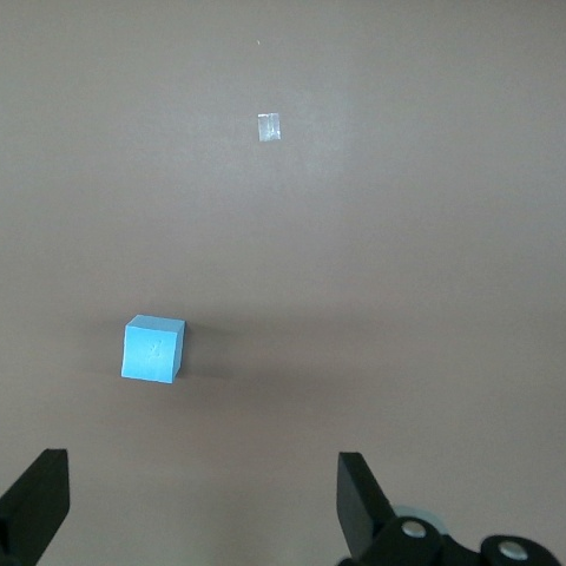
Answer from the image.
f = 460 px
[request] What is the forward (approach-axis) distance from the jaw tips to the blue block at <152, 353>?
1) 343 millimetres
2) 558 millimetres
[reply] 1
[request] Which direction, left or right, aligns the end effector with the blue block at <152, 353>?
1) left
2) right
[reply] 1
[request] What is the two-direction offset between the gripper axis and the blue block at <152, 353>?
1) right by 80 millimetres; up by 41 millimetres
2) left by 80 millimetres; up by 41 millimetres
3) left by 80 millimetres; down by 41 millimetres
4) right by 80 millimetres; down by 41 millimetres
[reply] 3
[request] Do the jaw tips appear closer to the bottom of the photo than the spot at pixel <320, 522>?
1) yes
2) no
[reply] 2
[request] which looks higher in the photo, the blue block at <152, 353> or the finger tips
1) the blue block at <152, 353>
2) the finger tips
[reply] 1
